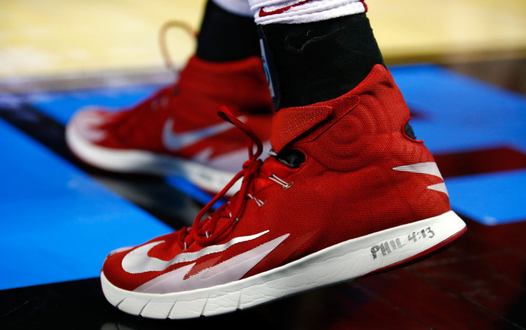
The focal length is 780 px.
(1) Report the longest visible dimension of the rubber outsole at (298, 271).
A: 21.4 cm
B: 30.6 cm
Solution: B
(2) I'm curious how wide the woven red upper at (311, 191) is.
A: 23.5 cm
B: 11.8 cm
Solution: B
